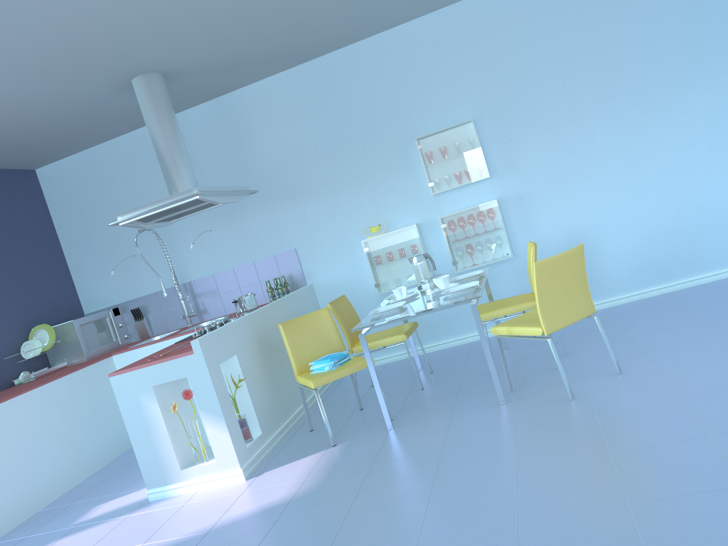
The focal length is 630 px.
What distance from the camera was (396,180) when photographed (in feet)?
16.3

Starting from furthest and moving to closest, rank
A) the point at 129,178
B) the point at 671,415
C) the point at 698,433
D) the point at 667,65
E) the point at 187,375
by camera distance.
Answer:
the point at 129,178 > the point at 667,65 > the point at 187,375 > the point at 671,415 > the point at 698,433

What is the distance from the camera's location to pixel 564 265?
3.10 metres

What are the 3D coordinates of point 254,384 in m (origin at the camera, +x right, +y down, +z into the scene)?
(-0.66, 0.67, 3.79)

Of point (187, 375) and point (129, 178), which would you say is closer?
point (187, 375)

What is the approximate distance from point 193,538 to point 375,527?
3.09 feet

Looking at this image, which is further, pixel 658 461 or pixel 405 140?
pixel 405 140

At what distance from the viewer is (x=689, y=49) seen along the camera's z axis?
437 cm

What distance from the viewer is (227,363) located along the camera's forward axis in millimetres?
3700

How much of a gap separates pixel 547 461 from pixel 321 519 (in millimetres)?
946

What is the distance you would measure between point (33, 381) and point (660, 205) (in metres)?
4.79

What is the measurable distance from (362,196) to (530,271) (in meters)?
1.59

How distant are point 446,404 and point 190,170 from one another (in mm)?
2269

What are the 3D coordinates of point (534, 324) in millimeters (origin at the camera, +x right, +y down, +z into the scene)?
(867, 261, 3196)

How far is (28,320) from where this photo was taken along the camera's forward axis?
16.9ft

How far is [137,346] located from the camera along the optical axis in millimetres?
5010

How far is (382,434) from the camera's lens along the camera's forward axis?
11.2 ft

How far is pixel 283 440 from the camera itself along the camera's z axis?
12.8 ft

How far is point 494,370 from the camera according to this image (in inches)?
130

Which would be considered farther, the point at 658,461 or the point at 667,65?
the point at 667,65

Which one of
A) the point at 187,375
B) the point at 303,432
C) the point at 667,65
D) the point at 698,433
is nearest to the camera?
the point at 698,433

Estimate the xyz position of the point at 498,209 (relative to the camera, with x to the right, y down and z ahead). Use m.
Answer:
(1.00, -0.47, 4.66)

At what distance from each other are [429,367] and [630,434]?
1997 millimetres
